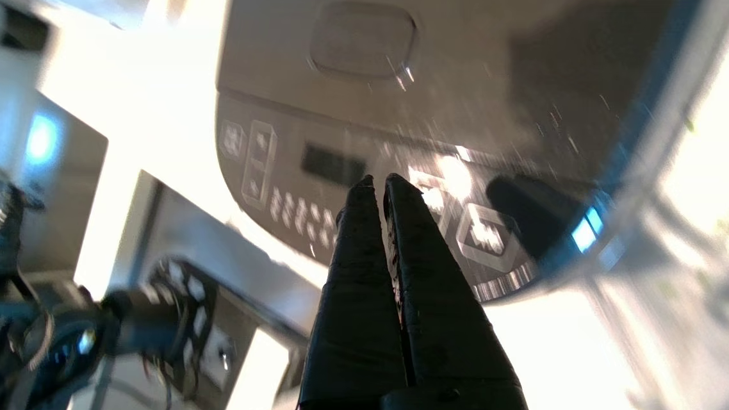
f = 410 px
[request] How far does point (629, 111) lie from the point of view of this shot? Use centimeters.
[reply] Roughly 15.3cm.
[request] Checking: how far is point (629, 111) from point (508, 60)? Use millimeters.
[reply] Looks like 50mm.
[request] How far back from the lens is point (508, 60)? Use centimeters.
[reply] Close to 17.6cm.
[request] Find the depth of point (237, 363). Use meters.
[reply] Depth: 0.468m.
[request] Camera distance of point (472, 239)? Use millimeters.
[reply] Somewhere near 188mm.
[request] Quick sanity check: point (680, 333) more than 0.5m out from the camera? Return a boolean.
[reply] false
